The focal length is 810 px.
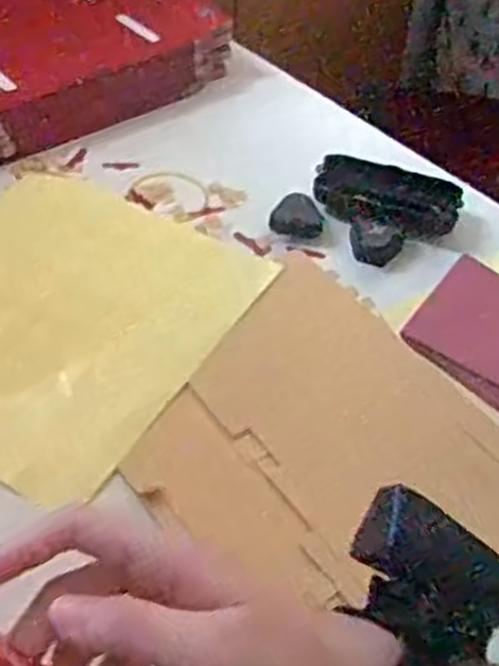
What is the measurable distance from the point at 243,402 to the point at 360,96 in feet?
4.32

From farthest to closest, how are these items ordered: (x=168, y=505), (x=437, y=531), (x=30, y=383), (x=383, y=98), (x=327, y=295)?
1. (x=383, y=98)
2. (x=327, y=295)
3. (x=30, y=383)
4. (x=168, y=505)
5. (x=437, y=531)

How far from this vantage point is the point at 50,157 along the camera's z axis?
63.8 centimetres

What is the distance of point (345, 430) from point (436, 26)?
1.23m

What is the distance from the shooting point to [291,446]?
18.64 inches

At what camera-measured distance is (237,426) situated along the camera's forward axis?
482 millimetres

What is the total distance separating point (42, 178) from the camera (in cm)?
62.3

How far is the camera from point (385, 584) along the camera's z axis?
1.093 feet

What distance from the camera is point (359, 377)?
0.51 m

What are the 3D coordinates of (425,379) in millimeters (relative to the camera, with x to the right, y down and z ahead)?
(110, 28, 509)

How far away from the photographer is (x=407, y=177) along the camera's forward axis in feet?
2.06

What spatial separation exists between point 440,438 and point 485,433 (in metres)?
0.03

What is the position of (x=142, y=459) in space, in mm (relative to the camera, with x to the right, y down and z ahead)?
(-58, 67, 465)

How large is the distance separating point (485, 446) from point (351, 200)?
0.729 feet

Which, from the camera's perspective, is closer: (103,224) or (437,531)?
(437,531)

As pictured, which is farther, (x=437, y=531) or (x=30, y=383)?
(x=30, y=383)

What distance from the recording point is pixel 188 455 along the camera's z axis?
0.47m

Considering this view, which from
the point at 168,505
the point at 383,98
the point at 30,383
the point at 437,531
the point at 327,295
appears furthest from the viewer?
the point at 383,98

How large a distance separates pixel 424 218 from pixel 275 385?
0.19 meters

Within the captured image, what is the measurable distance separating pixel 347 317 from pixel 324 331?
24 millimetres

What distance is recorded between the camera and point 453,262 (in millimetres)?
571

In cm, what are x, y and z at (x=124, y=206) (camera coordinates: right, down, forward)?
(-9.3, -9.6, 60.9)

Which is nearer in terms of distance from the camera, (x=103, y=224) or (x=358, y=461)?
(x=358, y=461)
